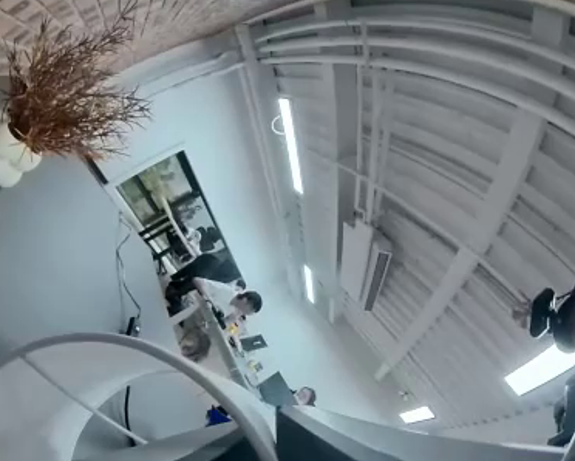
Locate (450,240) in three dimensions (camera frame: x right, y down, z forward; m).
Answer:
(1.606, 0.031, 2.125)

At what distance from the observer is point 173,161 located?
3.609 m

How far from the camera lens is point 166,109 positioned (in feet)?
9.945

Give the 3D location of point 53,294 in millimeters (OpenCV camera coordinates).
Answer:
(-343, 74, 238)

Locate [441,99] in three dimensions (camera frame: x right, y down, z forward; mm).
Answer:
(1220, -1094, 1694)

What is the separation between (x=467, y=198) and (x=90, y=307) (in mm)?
2479

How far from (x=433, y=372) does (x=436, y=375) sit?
70 mm

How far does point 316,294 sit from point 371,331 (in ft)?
4.522

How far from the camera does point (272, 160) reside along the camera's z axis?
3.729 metres

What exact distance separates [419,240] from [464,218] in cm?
63.3

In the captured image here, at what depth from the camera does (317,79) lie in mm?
2743

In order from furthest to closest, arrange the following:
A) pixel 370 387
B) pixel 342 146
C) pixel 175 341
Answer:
pixel 370 387
pixel 342 146
pixel 175 341

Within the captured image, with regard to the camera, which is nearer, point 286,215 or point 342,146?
point 342,146

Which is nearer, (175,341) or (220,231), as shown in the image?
(175,341)

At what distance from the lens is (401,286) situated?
308.0 cm

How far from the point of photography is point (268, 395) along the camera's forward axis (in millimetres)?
1419

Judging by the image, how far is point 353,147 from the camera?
2717mm

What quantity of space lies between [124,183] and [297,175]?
8.872ft

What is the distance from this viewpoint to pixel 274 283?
19.541 ft

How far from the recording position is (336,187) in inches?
117.80

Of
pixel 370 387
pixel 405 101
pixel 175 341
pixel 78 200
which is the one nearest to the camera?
pixel 78 200

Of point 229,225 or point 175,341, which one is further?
point 229,225

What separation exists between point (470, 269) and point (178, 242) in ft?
11.651
